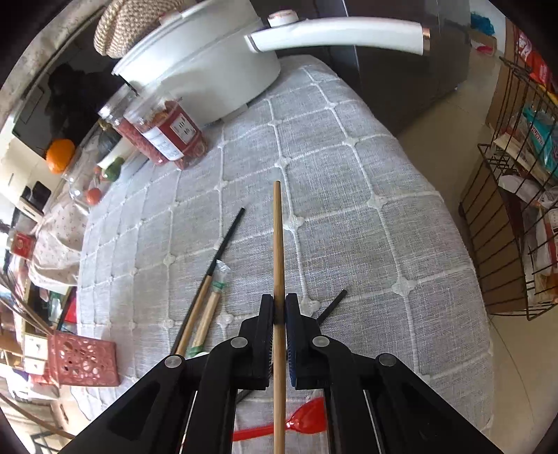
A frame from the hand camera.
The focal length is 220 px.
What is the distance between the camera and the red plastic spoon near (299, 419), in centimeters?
11.2 cm

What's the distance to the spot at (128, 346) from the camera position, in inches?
7.8 in

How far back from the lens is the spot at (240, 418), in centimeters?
13.3 cm

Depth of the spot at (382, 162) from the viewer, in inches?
6.5 in

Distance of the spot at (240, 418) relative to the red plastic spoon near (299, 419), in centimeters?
5.6 cm

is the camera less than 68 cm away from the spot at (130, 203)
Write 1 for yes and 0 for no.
1

